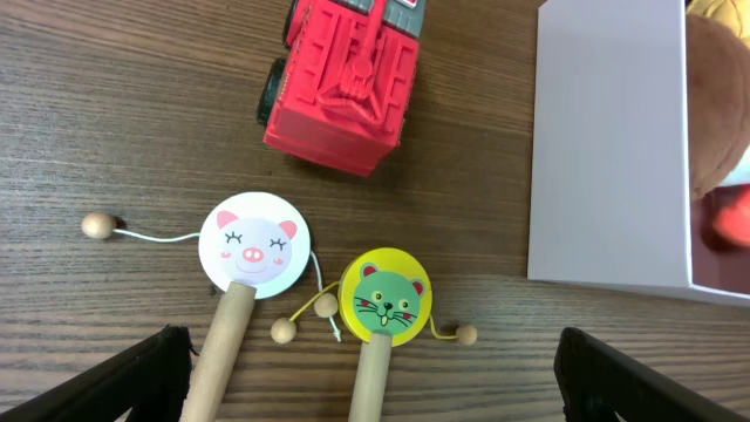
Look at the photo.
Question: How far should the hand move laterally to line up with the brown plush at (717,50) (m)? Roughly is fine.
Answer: 0.17 metres to the right

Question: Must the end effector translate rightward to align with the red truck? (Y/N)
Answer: N

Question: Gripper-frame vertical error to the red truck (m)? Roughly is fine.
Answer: 0.05 metres up

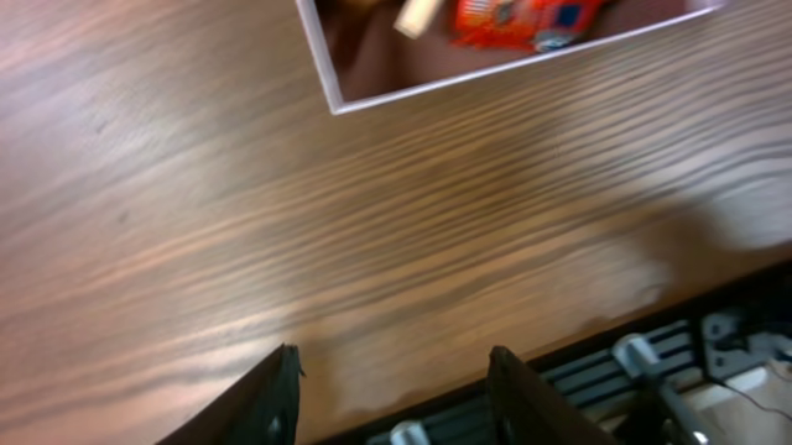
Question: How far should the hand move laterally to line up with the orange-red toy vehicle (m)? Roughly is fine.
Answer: 0.08 metres to the right

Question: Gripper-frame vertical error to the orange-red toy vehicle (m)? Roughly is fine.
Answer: 0.07 metres up

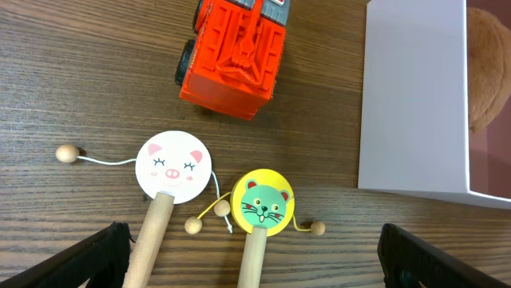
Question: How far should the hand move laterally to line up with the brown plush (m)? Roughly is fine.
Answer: 0.17 metres to the right

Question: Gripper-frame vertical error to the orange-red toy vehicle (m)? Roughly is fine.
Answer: 0.05 metres up

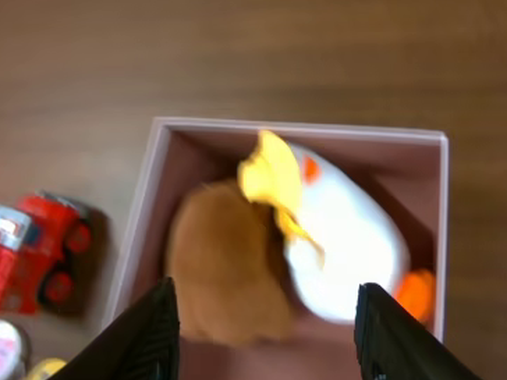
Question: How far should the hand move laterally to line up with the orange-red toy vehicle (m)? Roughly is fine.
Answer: 0.19 metres to the left

